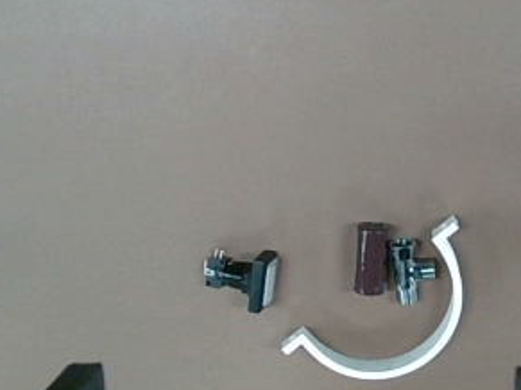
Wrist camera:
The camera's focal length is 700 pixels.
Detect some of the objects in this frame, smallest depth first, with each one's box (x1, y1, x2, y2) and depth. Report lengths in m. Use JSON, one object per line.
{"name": "dark brown cylinder", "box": [354, 222, 387, 295], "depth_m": 0.610}
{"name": "white curved plastic handle", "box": [281, 216, 464, 381], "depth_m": 0.629}

